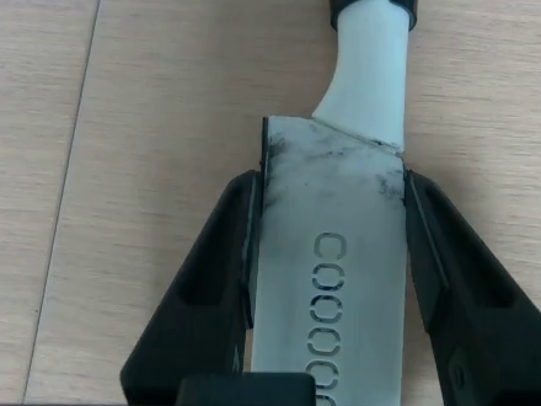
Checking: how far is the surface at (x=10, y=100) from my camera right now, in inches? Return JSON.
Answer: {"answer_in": 6.2}
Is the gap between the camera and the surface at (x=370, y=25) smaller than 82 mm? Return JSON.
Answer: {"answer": false}
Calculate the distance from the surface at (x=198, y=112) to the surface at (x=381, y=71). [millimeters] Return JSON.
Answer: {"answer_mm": 67}
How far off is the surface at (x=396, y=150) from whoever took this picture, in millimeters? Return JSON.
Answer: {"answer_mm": 120}
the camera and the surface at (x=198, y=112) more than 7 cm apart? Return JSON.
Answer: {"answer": true}
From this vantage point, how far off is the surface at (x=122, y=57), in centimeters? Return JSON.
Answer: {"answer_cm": 15.7}
